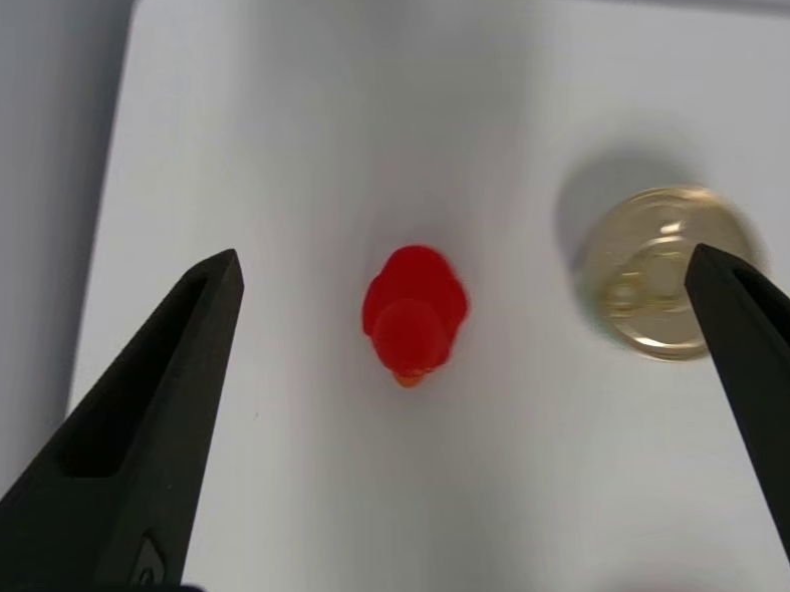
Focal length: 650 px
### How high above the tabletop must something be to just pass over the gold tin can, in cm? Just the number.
3.7

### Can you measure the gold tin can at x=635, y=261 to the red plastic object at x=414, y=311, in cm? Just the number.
8.7

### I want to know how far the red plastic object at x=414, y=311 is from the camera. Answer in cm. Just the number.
24.5

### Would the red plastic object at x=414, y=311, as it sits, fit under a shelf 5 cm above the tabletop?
yes

